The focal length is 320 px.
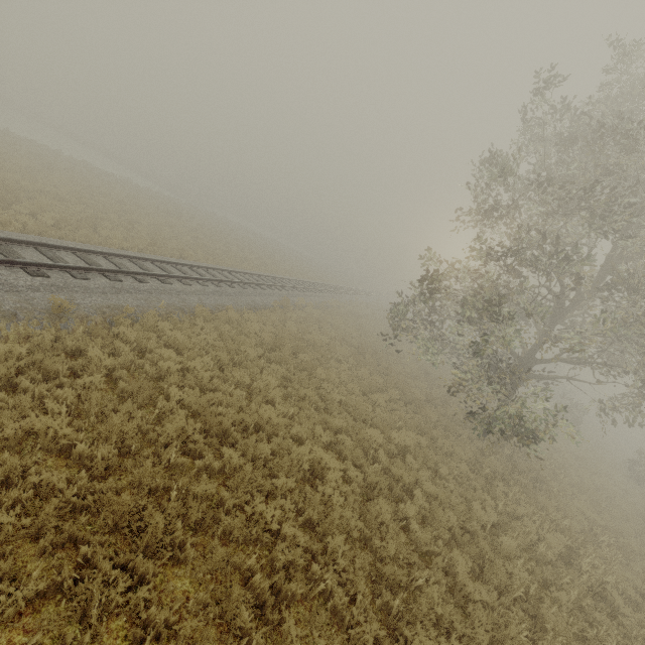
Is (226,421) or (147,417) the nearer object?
(147,417)

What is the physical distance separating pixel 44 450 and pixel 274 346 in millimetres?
8319

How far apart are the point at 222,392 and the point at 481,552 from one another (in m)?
7.47

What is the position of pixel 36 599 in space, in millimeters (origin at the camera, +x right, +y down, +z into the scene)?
(-3232, 3130, 3648)

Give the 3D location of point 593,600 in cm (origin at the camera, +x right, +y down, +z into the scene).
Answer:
(692, 710, 824)

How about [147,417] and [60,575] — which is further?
[147,417]

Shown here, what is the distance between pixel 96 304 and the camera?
8984mm

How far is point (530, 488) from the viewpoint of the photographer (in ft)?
39.0

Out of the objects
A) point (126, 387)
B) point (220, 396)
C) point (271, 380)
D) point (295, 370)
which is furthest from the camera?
point (295, 370)

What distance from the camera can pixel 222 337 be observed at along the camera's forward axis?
39.1ft

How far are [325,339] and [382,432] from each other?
709 centimetres

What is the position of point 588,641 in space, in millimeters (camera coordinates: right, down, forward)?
(5397, 6483, 6555)

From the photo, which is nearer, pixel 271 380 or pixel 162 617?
pixel 162 617

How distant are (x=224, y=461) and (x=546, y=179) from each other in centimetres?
1241

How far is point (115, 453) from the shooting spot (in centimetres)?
553

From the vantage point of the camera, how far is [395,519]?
7.61 metres

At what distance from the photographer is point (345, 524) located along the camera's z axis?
6.21m

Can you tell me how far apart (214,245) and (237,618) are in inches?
1027

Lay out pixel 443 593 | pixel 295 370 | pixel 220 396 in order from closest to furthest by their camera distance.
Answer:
pixel 443 593
pixel 220 396
pixel 295 370

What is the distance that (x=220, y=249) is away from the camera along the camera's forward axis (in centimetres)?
2547

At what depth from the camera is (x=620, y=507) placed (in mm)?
14828

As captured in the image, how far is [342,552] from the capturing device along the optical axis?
6.09 metres
